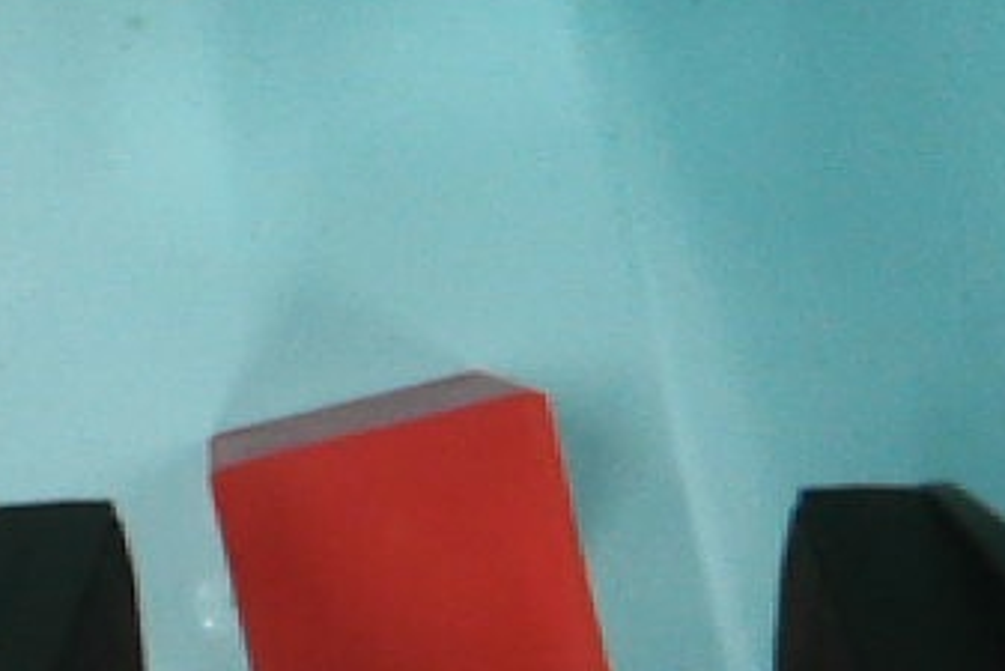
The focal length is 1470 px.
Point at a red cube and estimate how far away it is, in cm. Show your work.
Position in the image: (416, 597)
Edges: (244, 629), (584, 552)
Size in pixels = √((584 − 244)² + (629 − 552)²) = 349 px
Real size ≈ 3.6 cm
Depth = focal length × real size / size in pixels = 1470 × 3.6 / 349 = 15.2 cm
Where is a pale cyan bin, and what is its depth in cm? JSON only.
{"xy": [87, 67], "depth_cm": 18.4}
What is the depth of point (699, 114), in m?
0.196
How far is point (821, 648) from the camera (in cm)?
10.1
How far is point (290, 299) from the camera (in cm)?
18.6
